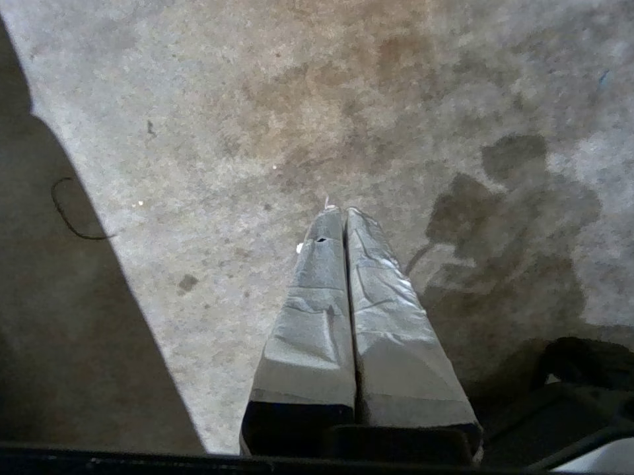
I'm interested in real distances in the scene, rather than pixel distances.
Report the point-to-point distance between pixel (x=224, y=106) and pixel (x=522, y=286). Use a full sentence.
In the real scene, pixel (x=224, y=106) and pixel (x=522, y=286) are separated by 0.423 m, point to point.

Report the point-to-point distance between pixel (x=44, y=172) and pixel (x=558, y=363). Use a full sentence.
In the real scene, pixel (x=44, y=172) and pixel (x=558, y=363) are separated by 0.648 m, point to point.

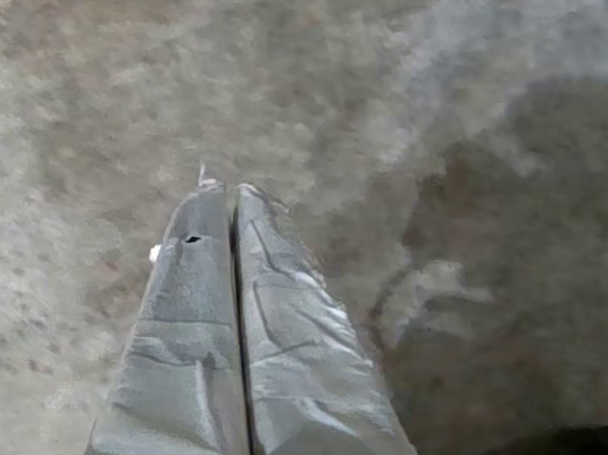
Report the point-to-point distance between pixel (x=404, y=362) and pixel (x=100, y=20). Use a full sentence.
In the real scene, pixel (x=404, y=362) and pixel (x=100, y=20) are separated by 0.325 m, point to point.

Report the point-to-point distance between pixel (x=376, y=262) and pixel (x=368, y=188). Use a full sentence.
In the real scene, pixel (x=376, y=262) and pixel (x=368, y=188) are separated by 0.053 m, point to point.

